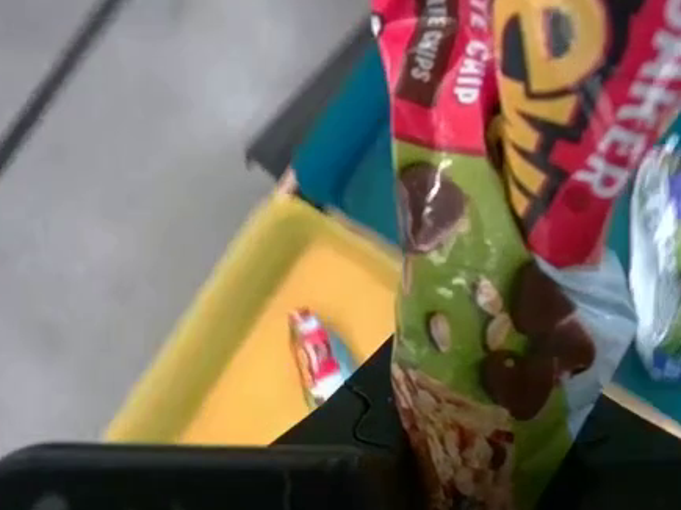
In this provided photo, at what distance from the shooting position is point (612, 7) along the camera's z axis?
0.043 meters

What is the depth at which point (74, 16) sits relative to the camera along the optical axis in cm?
161.1

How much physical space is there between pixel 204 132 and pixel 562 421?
4.744ft

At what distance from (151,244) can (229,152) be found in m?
0.317

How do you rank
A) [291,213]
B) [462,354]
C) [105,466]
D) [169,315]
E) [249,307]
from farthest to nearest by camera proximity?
[169,315], [249,307], [291,213], [462,354], [105,466]

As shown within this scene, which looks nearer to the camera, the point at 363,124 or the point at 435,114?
the point at 435,114

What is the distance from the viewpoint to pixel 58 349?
53.74 inches

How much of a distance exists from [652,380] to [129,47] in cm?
164.7

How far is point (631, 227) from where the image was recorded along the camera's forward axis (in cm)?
28.8

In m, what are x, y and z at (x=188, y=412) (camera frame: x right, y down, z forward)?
(-0.095, 0.099, 0.327)

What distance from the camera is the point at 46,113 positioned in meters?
1.550

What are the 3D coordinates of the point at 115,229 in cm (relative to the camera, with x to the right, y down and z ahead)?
(-59.9, -6.9, 140.2)

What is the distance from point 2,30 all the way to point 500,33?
2.051 meters

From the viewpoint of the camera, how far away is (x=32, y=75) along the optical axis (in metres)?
1.595

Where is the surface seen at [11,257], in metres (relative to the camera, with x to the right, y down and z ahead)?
(-0.901, 0.006, 1.462)

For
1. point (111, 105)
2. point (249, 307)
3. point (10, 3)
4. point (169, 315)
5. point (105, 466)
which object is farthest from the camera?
point (10, 3)

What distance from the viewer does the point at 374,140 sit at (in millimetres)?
341

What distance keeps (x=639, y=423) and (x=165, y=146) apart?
4.896 feet

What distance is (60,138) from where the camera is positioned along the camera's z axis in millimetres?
1516

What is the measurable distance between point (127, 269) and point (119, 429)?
117.3 cm

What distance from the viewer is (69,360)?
1.351 meters

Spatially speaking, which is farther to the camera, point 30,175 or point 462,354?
point 30,175

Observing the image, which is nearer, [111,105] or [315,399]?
[315,399]
